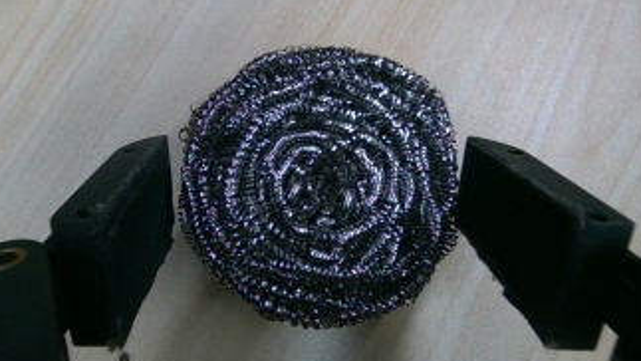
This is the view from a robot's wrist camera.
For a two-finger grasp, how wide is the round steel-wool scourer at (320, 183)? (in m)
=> 0.053 meters
